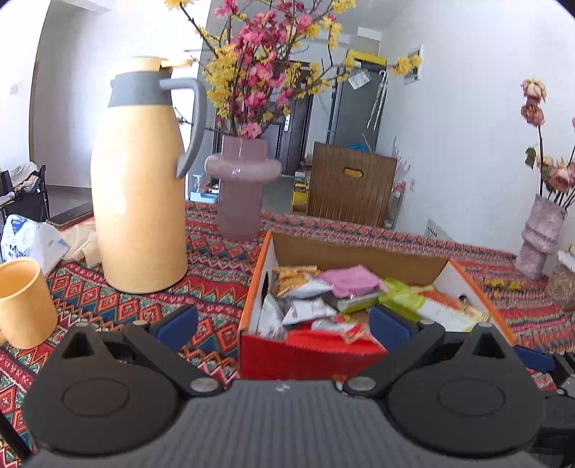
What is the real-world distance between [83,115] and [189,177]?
1720 millimetres

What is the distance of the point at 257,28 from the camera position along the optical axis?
30.0 centimetres

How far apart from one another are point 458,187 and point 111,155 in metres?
1.53

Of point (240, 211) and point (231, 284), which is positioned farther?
point (240, 211)

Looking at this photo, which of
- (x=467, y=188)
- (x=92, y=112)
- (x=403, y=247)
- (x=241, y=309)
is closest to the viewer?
(x=241, y=309)

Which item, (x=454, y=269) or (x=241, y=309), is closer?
(x=241, y=309)

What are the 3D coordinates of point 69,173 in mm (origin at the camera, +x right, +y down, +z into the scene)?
(-2889, -899, 2677)

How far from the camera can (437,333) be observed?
0.266 feet

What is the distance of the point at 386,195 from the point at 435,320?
1.02 metres

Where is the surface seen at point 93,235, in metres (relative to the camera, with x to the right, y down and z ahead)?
(-0.324, -0.008, 0.375)

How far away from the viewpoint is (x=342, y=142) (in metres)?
2.92

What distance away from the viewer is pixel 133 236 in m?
0.30

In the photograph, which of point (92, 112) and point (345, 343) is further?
point (92, 112)

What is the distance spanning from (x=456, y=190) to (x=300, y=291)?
1.38 m

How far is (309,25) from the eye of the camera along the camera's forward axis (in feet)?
1.15

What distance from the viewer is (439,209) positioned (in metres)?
1.43

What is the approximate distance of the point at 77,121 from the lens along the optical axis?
239.3 centimetres

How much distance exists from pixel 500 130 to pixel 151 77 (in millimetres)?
1334

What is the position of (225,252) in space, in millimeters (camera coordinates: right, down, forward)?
(-105, 22, 479)

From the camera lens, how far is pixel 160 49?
6.904ft

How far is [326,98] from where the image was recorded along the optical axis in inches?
154.96

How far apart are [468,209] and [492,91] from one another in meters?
0.64

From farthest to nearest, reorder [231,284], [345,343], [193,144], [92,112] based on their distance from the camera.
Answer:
[92,112] → [231,284] → [193,144] → [345,343]
